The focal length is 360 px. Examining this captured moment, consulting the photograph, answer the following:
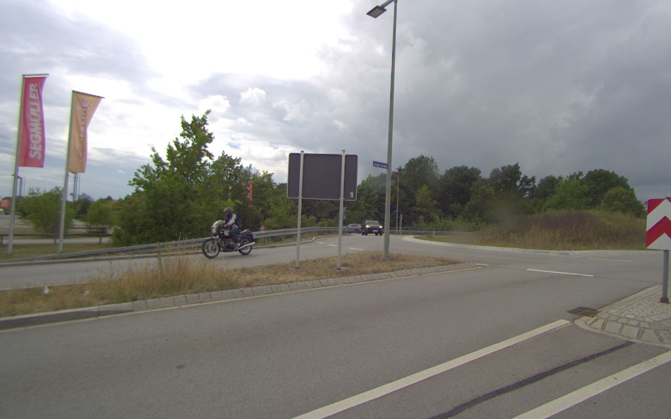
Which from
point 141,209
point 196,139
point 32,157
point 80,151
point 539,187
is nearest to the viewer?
point 32,157

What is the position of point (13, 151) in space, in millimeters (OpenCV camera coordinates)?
(-14722, -2563, 16672)

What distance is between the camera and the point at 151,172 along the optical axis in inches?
928

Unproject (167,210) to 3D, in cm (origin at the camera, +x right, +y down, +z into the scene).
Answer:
(-1174, 8, 2534)

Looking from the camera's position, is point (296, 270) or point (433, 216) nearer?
point (296, 270)

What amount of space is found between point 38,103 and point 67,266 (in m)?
11.7

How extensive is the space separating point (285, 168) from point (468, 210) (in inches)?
2145

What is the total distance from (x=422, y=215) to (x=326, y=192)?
60331 mm

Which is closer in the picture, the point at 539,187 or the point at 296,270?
the point at 296,270

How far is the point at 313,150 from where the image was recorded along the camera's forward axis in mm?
8976

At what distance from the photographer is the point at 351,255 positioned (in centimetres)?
1095

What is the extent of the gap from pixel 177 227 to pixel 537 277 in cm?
2270

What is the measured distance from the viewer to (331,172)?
898cm

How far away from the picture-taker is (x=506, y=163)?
74.5 m

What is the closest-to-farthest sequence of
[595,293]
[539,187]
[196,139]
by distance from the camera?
[595,293], [196,139], [539,187]

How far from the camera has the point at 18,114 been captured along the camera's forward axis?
1683 cm

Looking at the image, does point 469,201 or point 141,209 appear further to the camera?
point 469,201

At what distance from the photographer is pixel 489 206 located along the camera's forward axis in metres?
62.7

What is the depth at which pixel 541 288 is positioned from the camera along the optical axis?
714 cm

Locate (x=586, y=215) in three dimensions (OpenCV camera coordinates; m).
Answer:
(18.28, 0.43, 26.36)

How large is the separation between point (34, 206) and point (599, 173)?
8676 centimetres

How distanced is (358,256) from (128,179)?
902 inches

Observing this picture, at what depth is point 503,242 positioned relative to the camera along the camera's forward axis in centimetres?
1895
